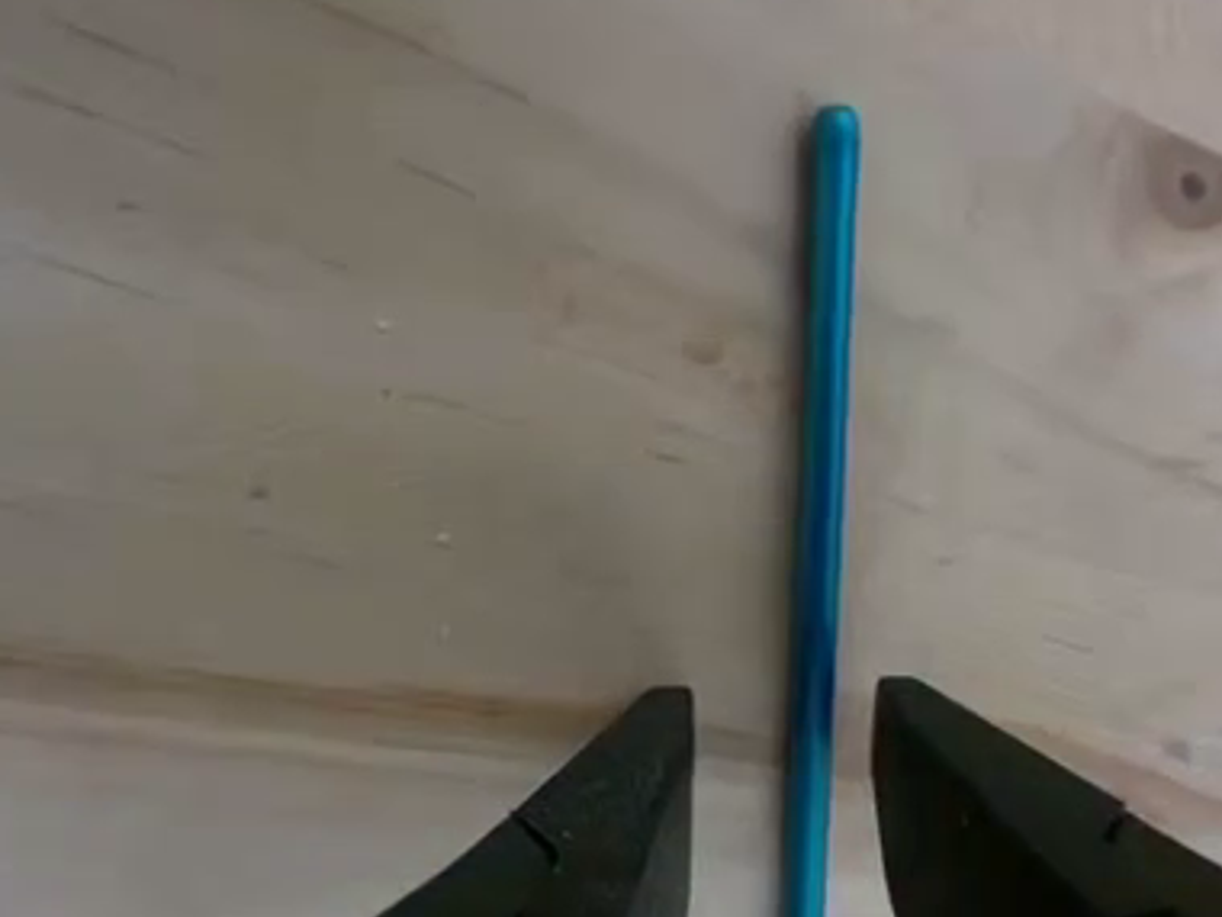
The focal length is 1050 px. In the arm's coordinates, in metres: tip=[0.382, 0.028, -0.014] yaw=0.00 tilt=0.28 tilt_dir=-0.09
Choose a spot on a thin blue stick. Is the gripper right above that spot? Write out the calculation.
Thin blue stick: pixel (834, 130)
Spot straight below the gripper: (776, 707)
Error right in the image ~ 0.004 m
Error up in the image ~ 0.058 m
Image right, in the arm's axes = (cos(yaw), sin(yaw)) = (cos(0.00), sin(0.00)) = (1.000, 0.000)
Image up, in the arm's axes = (-sin(yaw), cos(yaw)) = (0.000, 1.000)
Move = error right * image right + error up * image up = 0.004 * (1.000, 0.000) + 0.058 * (0.000, 1.000) = (0.004, 0.058) m
Goal = tip + move = (0.382, 0.028) + (0.004, 0.058) = (0.386, 0.086) m
Length of the move = sqrt(0.004**2 + 0.058**2) = 0.058 m
Lined up (within 0.02 m)? 0.058 >= 0.02, so no
